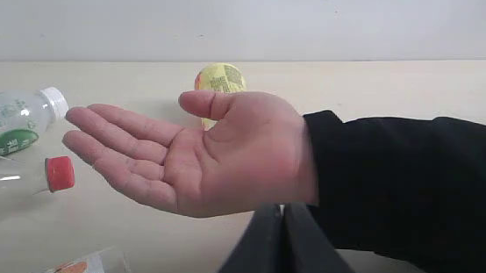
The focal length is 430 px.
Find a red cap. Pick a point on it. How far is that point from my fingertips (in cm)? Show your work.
Where the fingertips would meet: pixel (282, 236), depth ≈ 12.0 cm
Red cap: pixel (60, 175), depth ≈ 38.2 cm
Forward = object depth - fingertip depth = 38.2 - 12.0 = 26.2 cm
Right of the fingertips ≈ -19.1 cm
Down from the fingertips ≈ 1.9 cm
Straight-line distance = √(forward² + right² + down²) = √(26.2² + (-19.1)² + 1.9²) = 32.5 cm
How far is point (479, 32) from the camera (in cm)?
66.9
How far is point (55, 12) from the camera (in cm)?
63.2
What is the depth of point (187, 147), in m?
0.27
